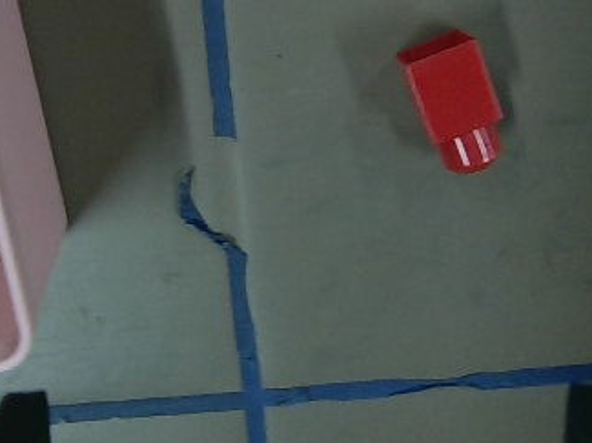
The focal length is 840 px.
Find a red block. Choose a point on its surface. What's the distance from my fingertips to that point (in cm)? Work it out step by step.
Where the fingertips would meet: pixel (304, 413), depth ~ 16.0 cm
Red block: pixel (461, 112), depth ~ 35.0 cm
Forward = object depth - fingertip depth = 35.0 - 16.0 = 19.0 cm
Right of the fingertips ~ 7.8 cm
Down from the fingertips ~ -5.4 cm
Straight-line distance = sqrt(forward**2 + right**2 + down**2) = sqrt(19.0**2 + 7.8**2 + (-5.4)**2) = 21.2 cm
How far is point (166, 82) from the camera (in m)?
0.382
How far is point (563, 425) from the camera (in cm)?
42.4
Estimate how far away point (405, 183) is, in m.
0.390
